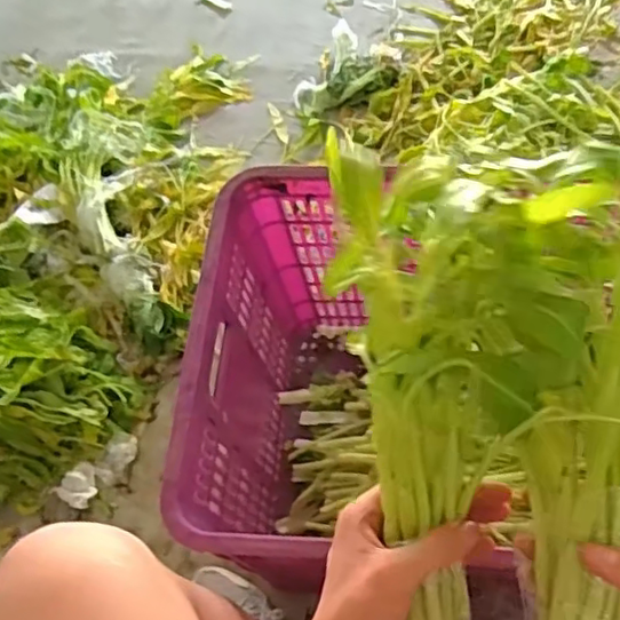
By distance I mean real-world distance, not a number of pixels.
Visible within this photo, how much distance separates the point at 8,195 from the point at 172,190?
0.285 metres

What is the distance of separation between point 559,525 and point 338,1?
4.283ft

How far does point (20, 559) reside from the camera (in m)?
0.478

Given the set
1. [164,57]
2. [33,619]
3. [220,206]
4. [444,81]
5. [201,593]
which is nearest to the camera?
[33,619]

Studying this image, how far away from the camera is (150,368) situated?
3.814 ft

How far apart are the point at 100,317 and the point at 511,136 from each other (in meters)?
0.713

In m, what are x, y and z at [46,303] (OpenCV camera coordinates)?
(-0.439, -0.008, 1.232)

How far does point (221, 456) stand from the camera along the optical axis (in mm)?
785

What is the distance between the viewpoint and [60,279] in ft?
4.019

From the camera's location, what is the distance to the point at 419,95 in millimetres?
1303

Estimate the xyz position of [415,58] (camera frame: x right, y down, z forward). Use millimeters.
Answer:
(199, -464, 1355)

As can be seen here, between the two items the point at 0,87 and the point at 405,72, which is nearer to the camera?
the point at 405,72

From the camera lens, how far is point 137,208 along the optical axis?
125.1cm

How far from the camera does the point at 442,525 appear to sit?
1.363 feet

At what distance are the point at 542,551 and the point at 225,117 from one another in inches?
44.79

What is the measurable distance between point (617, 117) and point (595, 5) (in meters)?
0.314

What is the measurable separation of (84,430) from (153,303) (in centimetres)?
22.4

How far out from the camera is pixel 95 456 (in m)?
1.098

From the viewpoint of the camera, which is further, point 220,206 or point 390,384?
point 220,206

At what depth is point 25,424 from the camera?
1035 millimetres

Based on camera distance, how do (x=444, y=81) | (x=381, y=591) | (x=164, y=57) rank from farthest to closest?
(x=164, y=57) > (x=444, y=81) > (x=381, y=591)

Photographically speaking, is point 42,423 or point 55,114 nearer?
point 42,423

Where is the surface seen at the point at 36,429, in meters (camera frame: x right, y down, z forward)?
(-0.392, 0.174, 1.045)
